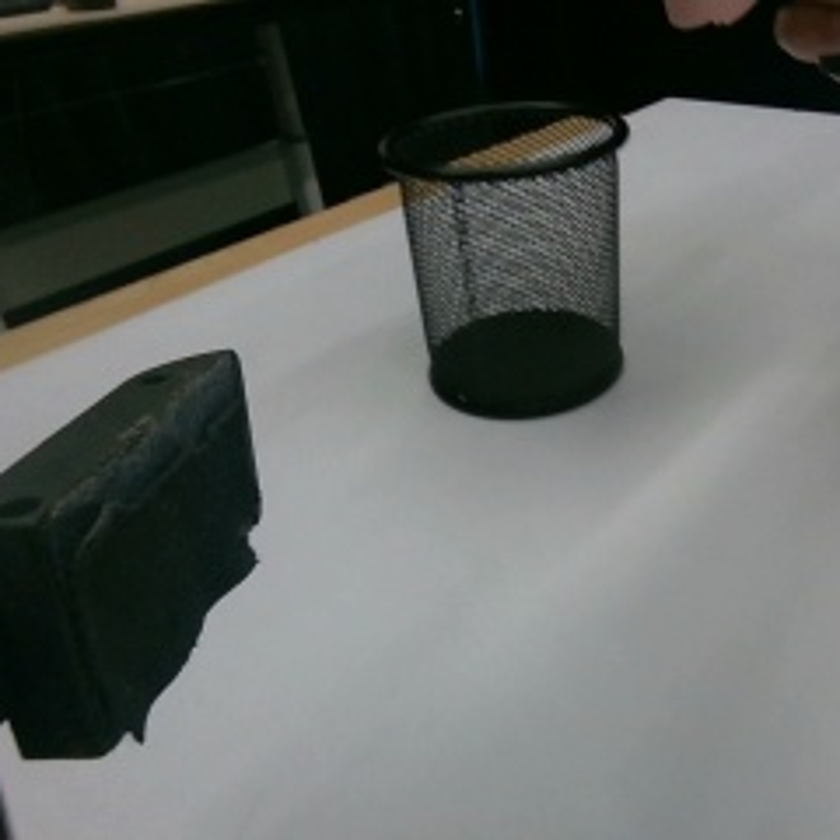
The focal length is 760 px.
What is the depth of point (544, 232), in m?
0.260
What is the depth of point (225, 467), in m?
0.088
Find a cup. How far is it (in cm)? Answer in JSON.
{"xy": [523, 285], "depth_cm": 27.0}
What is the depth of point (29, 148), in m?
1.480
